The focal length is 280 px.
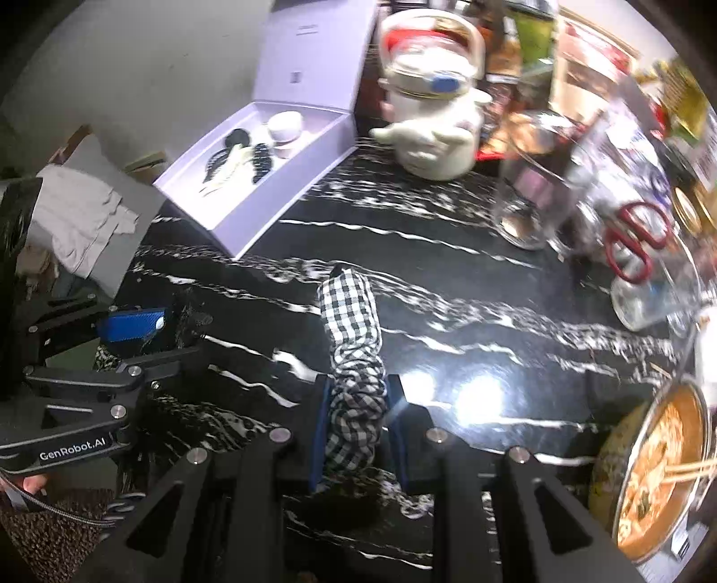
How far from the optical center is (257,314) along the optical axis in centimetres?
26.4

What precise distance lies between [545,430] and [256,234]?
35.9 cm

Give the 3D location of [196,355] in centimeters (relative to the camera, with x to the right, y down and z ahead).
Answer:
(-8.8, 2.5, 13.3)

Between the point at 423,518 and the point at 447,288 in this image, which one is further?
the point at 447,288

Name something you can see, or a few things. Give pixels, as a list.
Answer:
- noodle bowl (659,470)

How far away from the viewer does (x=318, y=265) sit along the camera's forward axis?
0.898 feet

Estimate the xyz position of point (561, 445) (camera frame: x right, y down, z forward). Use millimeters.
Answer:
(183, 122, 173)

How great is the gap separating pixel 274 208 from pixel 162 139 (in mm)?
833

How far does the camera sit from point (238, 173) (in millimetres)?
357

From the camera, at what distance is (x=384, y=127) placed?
35.2cm

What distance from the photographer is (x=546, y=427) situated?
0.183 m

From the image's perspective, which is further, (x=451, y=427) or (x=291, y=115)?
(x=291, y=115)

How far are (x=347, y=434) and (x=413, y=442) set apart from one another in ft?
0.095

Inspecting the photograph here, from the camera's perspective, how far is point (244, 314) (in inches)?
10.48

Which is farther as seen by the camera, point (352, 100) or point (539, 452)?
point (352, 100)

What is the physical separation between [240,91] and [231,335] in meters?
0.644

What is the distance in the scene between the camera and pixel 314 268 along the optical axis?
0.273 meters

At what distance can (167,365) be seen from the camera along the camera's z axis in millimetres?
114
